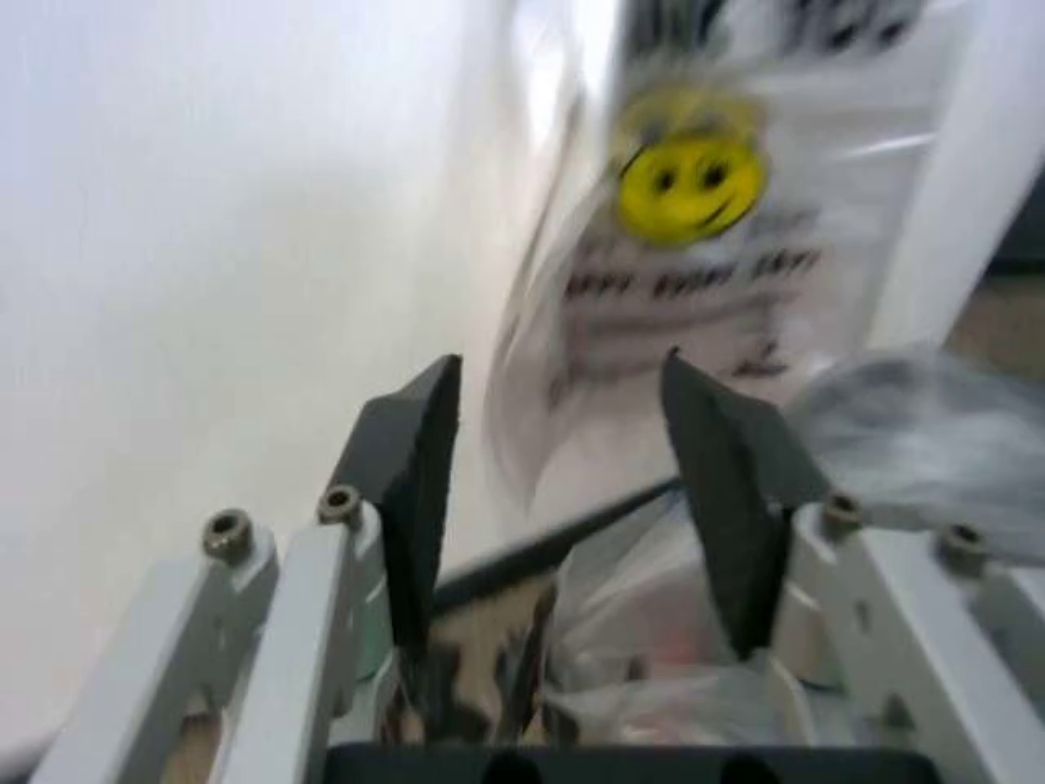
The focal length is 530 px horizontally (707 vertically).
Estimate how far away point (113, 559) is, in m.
0.386
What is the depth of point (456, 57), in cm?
29.7
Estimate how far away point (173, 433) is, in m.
0.352
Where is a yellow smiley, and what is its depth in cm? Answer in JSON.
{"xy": [688, 187], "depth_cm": 36.7}
